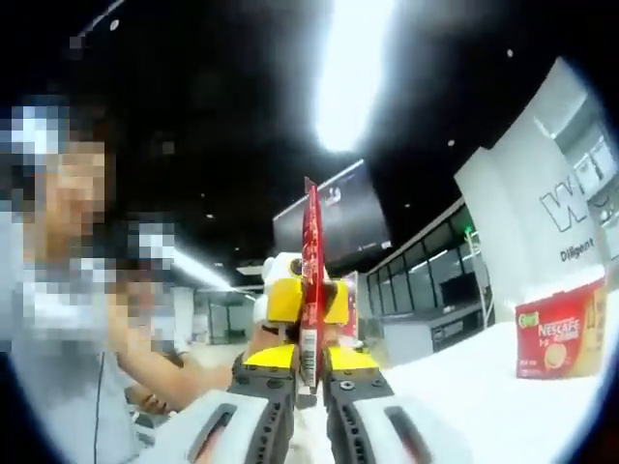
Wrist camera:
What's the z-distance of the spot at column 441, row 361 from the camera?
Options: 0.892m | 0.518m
0.518m
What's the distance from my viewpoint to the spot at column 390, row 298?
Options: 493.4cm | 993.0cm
493.4cm
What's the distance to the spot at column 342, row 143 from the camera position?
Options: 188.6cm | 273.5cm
188.6cm
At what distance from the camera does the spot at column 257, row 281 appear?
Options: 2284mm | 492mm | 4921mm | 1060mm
4921mm
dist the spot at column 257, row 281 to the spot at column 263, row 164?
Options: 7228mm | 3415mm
3415mm
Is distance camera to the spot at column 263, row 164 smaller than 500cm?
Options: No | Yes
Yes
